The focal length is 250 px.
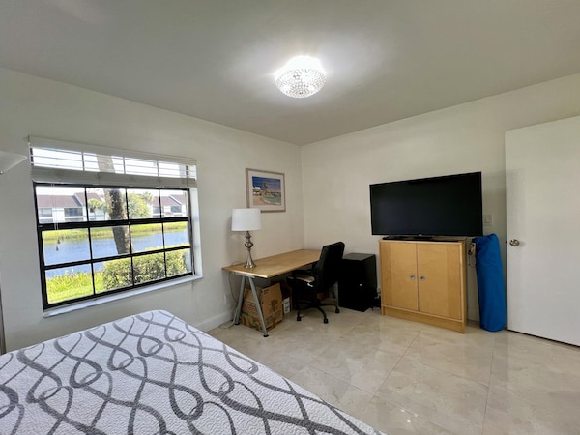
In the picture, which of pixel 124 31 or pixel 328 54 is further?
pixel 328 54

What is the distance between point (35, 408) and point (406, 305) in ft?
10.1

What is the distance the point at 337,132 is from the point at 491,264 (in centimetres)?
239

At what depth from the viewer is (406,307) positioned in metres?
2.93

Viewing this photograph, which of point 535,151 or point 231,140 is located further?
point 231,140

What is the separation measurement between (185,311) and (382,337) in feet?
6.92

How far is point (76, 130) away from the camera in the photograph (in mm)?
2062

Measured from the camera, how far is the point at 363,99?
252 centimetres

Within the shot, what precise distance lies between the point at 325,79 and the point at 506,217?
2288 millimetres

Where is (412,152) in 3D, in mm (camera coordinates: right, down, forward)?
(1513, -805, 3141)

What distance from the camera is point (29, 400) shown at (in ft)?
3.29

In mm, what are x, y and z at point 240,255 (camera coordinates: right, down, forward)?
(-654, 503, 3254)

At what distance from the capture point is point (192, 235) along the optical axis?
2867 mm

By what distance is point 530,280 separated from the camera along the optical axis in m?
2.42

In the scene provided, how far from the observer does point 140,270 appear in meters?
2.51

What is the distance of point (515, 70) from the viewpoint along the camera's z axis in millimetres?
2123

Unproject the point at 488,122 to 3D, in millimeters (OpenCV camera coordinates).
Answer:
(2078, -993, 2665)

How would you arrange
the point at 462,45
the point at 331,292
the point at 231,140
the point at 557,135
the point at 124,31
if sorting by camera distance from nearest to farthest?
1. the point at 124,31
2. the point at 462,45
3. the point at 557,135
4. the point at 231,140
5. the point at 331,292

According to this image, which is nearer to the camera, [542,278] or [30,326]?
[30,326]

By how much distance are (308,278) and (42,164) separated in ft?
8.78

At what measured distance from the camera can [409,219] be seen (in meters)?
2.92

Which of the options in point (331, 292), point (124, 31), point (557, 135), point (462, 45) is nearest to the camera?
point (124, 31)

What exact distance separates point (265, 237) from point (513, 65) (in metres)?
3.03
